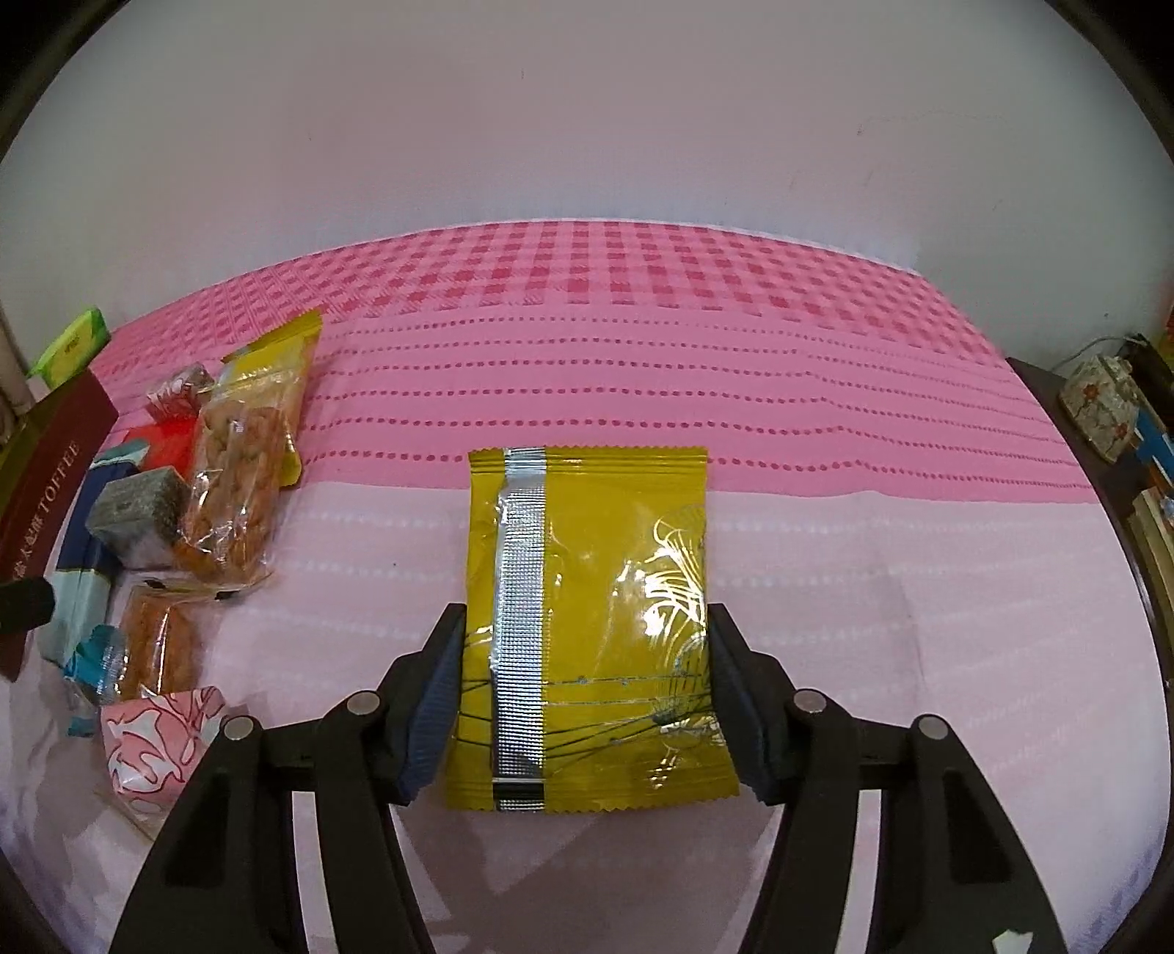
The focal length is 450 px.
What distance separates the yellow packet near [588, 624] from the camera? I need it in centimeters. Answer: Approximately 10.3 cm
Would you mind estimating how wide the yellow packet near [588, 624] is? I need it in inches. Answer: Approximately 2.2 in
